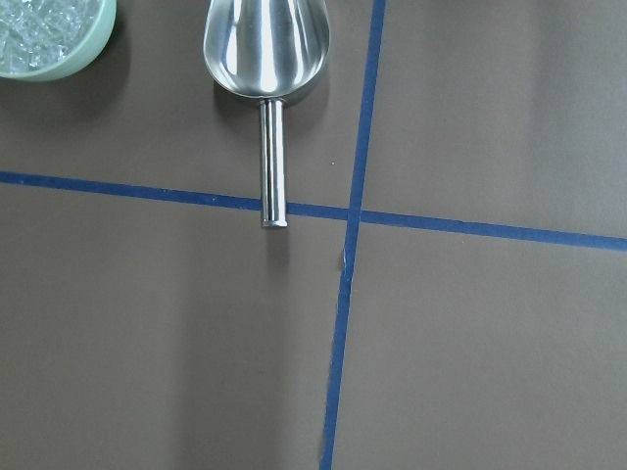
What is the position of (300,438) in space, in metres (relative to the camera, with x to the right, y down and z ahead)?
(-0.012, 0.170, 0.376)

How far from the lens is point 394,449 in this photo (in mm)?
372

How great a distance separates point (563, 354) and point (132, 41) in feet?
1.456

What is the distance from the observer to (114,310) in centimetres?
38.5

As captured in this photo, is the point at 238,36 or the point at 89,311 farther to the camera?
the point at 89,311

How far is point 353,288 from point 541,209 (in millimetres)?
166

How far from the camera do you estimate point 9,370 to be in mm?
389

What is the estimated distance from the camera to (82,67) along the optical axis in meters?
0.359

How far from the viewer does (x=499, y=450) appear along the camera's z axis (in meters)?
0.367

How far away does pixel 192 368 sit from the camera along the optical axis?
381 mm

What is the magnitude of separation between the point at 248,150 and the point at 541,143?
0.241 meters

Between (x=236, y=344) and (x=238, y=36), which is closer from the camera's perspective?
(x=238, y=36)

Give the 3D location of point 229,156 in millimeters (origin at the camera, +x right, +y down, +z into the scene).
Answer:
(-72, -65, 382)

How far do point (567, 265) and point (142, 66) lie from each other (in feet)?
1.283

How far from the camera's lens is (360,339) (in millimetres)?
374

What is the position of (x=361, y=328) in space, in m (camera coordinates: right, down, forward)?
(0.039, 0.079, 0.374)

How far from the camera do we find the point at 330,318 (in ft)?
1.233

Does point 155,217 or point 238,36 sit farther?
point 155,217

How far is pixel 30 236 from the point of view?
390 mm

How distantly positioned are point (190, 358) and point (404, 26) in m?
0.330

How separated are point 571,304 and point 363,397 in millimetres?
185
